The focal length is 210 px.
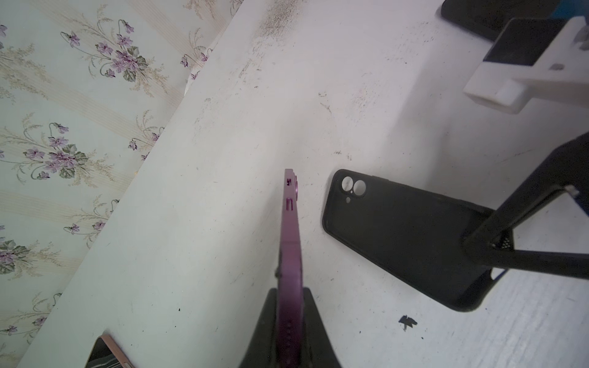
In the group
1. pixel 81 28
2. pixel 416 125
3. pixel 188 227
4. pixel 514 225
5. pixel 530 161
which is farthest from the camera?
pixel 81 28

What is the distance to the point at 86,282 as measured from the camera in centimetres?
44.7

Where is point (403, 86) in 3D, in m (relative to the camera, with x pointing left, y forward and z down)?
(-0.148, 0.271, -0.116)

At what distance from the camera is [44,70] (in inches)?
14.75

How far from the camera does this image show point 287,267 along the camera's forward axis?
0.222 feet

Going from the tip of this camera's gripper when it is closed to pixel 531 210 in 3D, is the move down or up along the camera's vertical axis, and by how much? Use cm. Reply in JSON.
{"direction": "up", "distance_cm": 3.5}

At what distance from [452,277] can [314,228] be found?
14.2 centimetres

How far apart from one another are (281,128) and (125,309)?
40.6 centimetres

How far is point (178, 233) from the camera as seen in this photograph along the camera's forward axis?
36.9cm

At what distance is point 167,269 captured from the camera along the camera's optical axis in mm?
353

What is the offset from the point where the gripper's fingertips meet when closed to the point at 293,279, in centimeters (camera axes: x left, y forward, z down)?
(-0.2, -2.9, -2.2)

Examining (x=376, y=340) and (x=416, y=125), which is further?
(x=416, y=125)

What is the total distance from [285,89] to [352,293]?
309 millimetres

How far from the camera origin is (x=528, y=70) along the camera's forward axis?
0.401 ft

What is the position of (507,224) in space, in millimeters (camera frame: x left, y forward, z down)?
(-135, 129, 25)

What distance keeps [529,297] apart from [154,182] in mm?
573

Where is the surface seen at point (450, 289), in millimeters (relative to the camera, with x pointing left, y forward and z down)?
(-122, 157, 77)

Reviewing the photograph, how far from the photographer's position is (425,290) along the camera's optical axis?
169 mm

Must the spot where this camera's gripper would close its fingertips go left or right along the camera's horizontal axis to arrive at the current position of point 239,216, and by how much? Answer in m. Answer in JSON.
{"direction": "left", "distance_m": 0.078}

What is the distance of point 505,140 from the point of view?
0.680ft

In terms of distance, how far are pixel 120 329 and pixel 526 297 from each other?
1.789 feet

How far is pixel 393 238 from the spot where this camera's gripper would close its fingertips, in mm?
134

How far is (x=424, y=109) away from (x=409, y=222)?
14.7 centimetres

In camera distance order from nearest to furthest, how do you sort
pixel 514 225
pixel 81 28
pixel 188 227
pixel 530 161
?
1. pixel 514 225
2. pixel 530 161
3. pixel 188 227
4. pixel 81 28

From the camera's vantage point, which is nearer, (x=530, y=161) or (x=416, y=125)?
(x=530, y=161)

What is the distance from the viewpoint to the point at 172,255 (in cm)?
35.8
